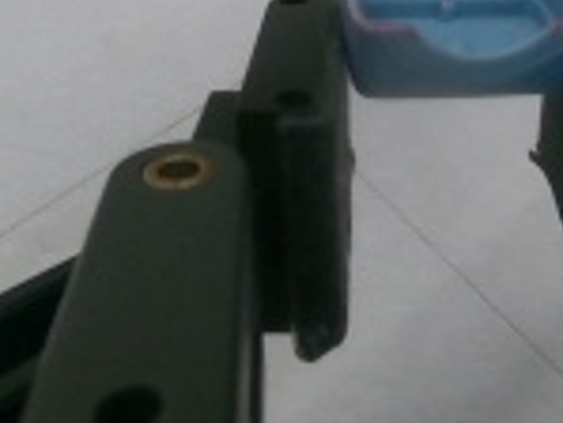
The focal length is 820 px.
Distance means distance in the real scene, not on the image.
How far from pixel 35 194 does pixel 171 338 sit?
0.380 ft

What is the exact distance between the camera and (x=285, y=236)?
79mm

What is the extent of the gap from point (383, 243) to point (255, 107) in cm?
8.0

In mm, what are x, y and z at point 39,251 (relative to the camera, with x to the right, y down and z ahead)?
(-44, 7, 160)

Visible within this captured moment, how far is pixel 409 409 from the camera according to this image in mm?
137

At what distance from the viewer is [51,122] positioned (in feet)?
0.573

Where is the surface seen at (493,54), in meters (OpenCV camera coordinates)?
(0.020, -0.015, 0.076)

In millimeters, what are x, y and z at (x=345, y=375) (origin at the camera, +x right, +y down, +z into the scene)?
(11, 27, 141)

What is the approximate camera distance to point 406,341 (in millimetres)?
142

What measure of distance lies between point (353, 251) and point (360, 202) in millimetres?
10

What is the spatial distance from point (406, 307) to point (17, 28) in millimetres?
109

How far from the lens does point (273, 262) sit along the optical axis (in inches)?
3.19

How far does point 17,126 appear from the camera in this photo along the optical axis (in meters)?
0.175

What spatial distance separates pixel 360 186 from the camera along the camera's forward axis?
15.8 centimetres

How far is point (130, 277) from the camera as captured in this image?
0.209ft

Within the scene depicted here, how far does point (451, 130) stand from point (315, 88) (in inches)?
3.61

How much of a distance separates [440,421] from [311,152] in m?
0.076

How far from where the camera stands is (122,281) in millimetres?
63
